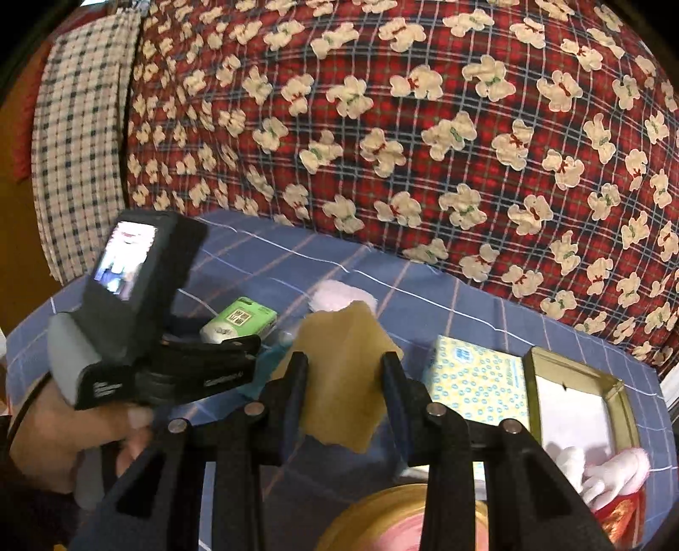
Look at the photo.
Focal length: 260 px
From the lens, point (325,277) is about 35.9 centimetres away.
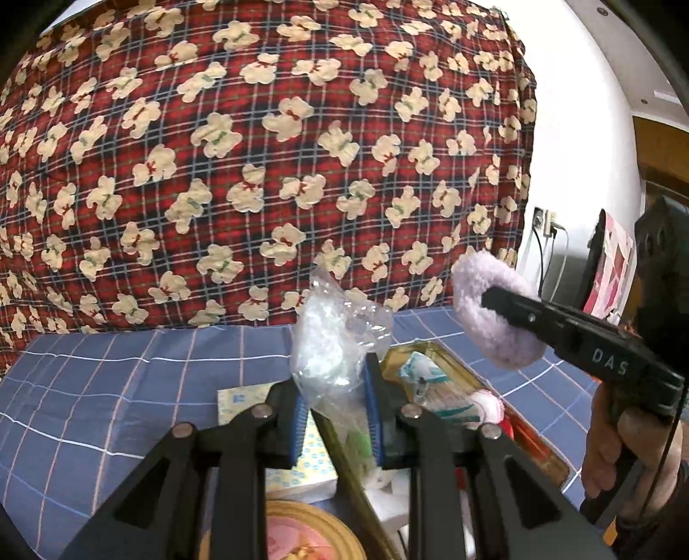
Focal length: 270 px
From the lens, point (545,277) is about 70.2 centimetres away.
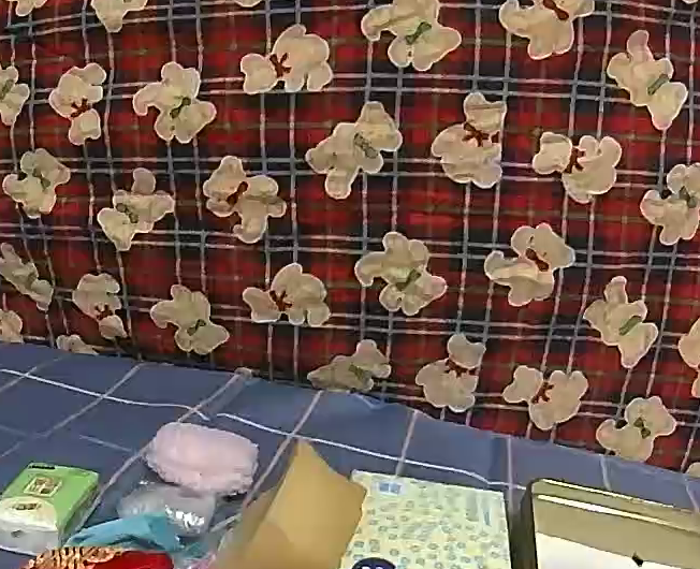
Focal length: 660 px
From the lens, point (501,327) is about 56.4 centimetres away.
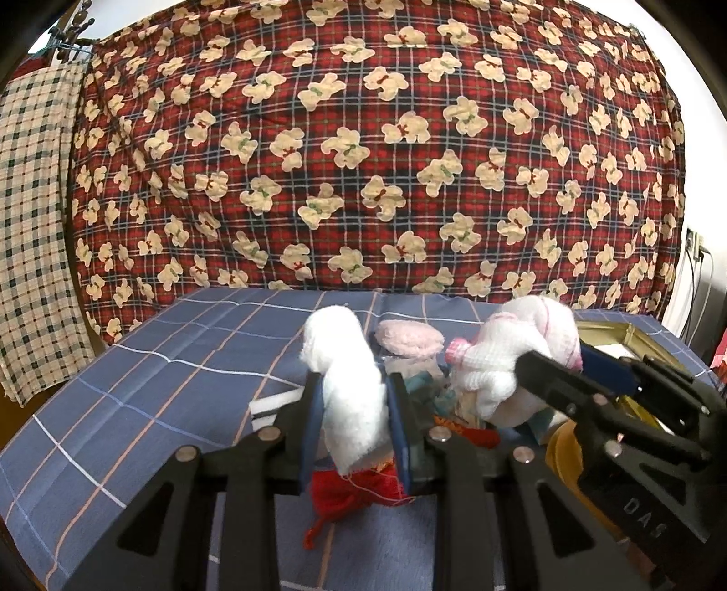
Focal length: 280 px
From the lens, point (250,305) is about 43.9 centimetres away.
